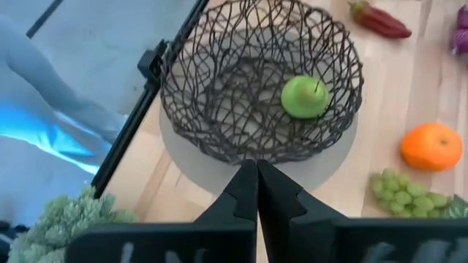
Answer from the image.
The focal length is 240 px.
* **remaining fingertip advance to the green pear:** 27.6 cm
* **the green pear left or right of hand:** Right
